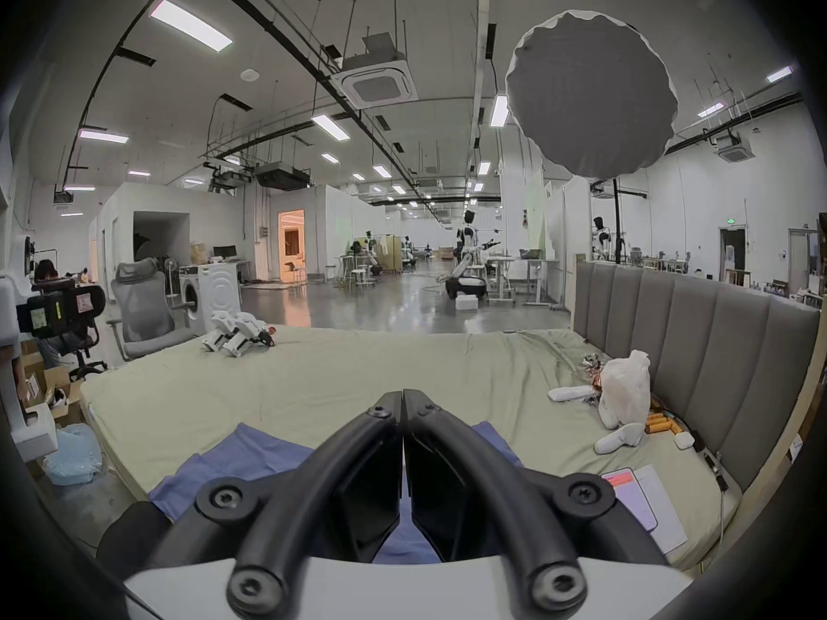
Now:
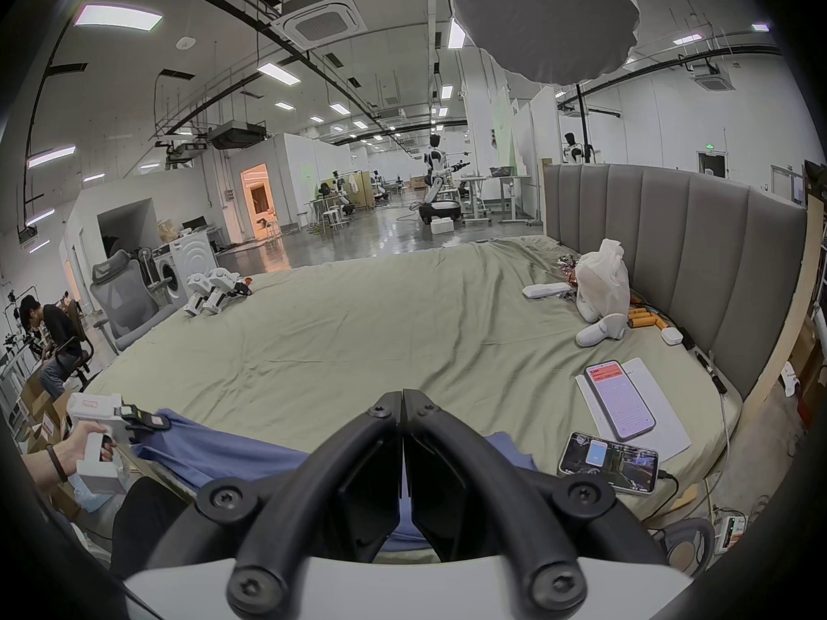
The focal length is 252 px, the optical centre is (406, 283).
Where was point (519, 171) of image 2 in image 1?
[548, 255]
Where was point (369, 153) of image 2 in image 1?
[403, 217]
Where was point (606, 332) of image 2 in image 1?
[623, 440]
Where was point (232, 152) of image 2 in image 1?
[274, 191]
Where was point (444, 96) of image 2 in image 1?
[481, 171]
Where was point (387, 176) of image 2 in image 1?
[417, 243]
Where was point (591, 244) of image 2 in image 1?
[616, 343]
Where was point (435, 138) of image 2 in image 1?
[469, 215]
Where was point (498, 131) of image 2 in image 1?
[531, 212]
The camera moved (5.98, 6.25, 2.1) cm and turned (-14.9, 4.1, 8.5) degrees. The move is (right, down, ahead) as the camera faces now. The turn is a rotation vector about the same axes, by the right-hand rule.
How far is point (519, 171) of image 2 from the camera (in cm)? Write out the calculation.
Same point in image 1: (548, 255)
Lens distortion: too large to triangulate
Depth ≈ 328.2 cm
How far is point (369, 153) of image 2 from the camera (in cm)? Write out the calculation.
Same point in image 1: (403, 217)
Lens distortion: too large to triangulate
Depth ≈ 695.1 cm
